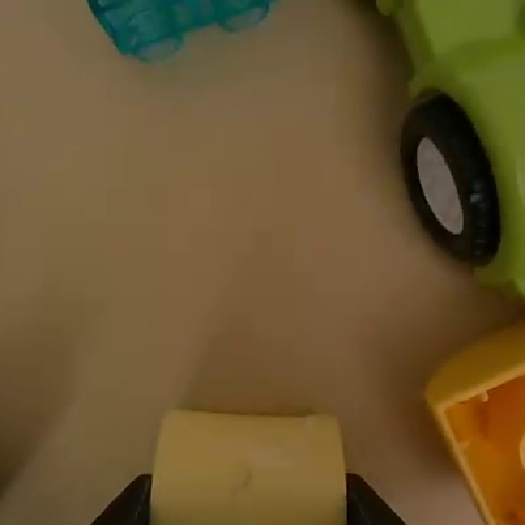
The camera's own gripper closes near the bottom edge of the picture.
> If I'm the end effector, what's the offset to the blue block at (148, 29) from my fingertips?
The TCP reaches the blue block at (148, 29) after a tool-frame translation of 1.7 cm left, 7.9 cm up and 3.3 cm forward.
